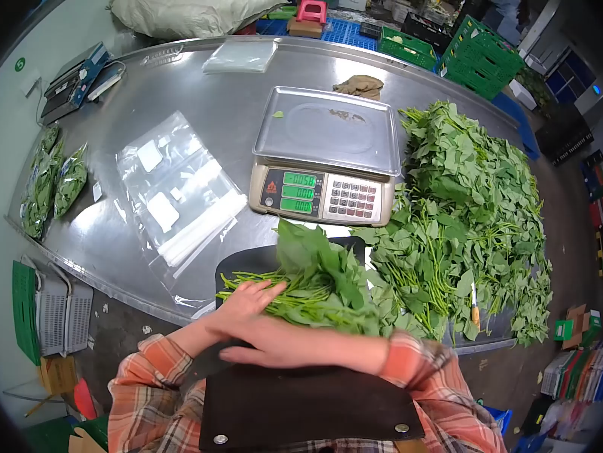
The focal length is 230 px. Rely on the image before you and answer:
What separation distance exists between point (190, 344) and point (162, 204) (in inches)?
15.10

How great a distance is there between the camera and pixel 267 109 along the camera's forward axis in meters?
0.515

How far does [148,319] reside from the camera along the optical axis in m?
1.138

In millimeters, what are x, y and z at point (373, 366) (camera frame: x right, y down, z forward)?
(92, 180, 250)

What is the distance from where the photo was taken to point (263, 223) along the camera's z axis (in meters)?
0.546

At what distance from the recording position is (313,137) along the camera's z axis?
19.82 inches

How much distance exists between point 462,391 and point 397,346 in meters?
0.121

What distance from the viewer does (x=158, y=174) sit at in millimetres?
542

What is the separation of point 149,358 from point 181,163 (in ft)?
1.607

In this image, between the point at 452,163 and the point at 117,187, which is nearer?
the point at 452,163

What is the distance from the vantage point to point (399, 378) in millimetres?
243

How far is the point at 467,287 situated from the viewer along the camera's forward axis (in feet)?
1.595

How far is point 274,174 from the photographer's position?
0.515 metres

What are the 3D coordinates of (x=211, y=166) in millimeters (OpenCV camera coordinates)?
(-237, -157, 569)

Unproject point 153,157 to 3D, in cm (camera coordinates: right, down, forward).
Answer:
(-42.4, -19.6, 54.7)

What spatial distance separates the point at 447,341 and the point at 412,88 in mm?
928

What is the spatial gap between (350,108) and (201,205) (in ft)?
1.501

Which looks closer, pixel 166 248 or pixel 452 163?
pixel 452 163

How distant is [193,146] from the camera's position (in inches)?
22.35

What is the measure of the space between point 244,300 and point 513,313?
0.876 m
